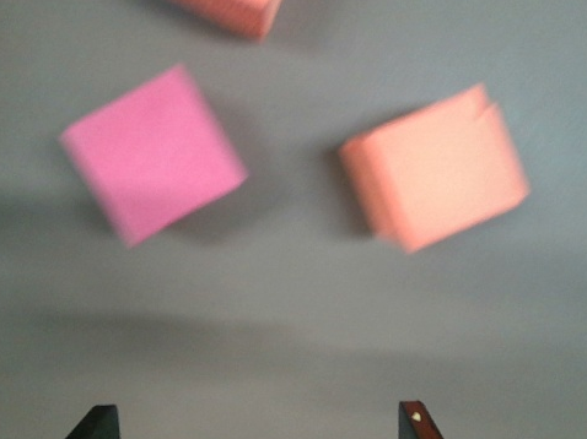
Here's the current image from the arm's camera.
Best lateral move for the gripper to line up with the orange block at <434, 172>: right.
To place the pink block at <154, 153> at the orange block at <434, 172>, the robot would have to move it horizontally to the right in the image.
